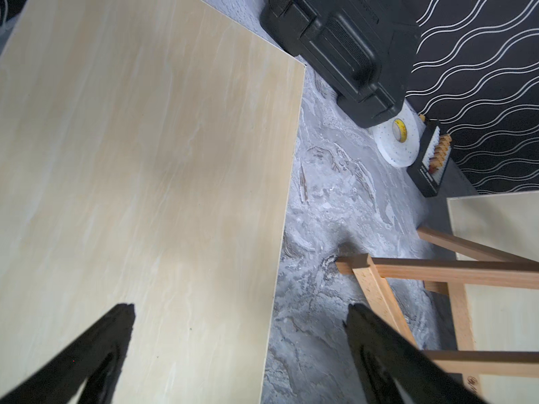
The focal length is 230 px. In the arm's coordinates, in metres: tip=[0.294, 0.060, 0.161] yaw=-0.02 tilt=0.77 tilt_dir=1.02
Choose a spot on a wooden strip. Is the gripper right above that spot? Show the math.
Wooden strip: at (486, 359)
Spot straight below the gripper: (175, 269)
Gap right in the picture ≈ 0.328 m
Gap up in the picture ≈ -0.099 m
Picture right, in the arm's axes = (cos(yaw), sin(yaw)) = (cos(-0.02), sin(-0.02)) = (1.000, -0.020)
Picture up, in the arm's axes = (-sin(yaw), cos(yaw)) = (0.020, 1.000)
Move = gap right × picture right + gap up × picture up = 0.328 × (1.000, -0.020) + (-0.099) × (0.020, 1.000) = (0.326, -0.106) m
Target = tip + move = (0.294, 0.060) + (0.326, -0.106) = (0.620, -0.046) m
Distance to move = √(0.326² + (-0.106)²) = 0.343 m
Lined up (within 0.02 m)? 0.343 ≥ 0.02, so no
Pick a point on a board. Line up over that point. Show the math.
Board: at (111, 194)
Spot straight below the gripper: (175, 269)
Gap right in the picture ≈ -0.062 m
Gap up in the picture ≈ 0.068 m
Picture right, in the arm's axes = (cos(yaw), sin(yaw)) = (cos(-0.02), sin(-0.02)) = (1.000, -0.020)
Picture up, in the arm's axes = (-sin(yaw), cos(yaw)) = (0.020, 1.000)
Move = gap right × picture right + gap up × picture up = -0.062 × (1.000, -0.020) + 0.068 × (0.020, 1.000) = (-0.061, 0.069) m
Target = tip + move = (0.294, 0.060) + (-0.061, 0.069) = (0.233, 0.129) m
Distance to move = √((-0.061)² + 0.069²) = 0.092 m
Lined up before the move (within 0.02 m)? 0.092 ≥ 0.02, so no
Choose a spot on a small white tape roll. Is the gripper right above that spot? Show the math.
Small white tape roll: at (398, 152)
Spot straight below the gripper: (175, 269)
Gap right in the picture ≈ 0.371 m
Gap up in the picture ≈ 0.165 m
Picture right, in the arm's axes = (cos(yaw), sin(yaw)) = (cos(-0.02), sin(-0.02)) = (1.000, -0.020)
Picture up, in the arm's axes = (-sin(yaw), cos(yaw)) = (0.020, 1.000)
Move = gap right × picture right + gap up × picture up = 0.371 × (1.000, -0.020) + 0.165 × (0.020, 1.000) = (0.374, 0.158) m
Target = tip + move = (0.294, 0.060) + (0.374, 0.158) = (0.668, 0.218) m
Distance to move = √(0.374² + 0.158²) = 0.406 m
Lined up (within 0.02 m)? 0.406 ≥ 0.02, so no
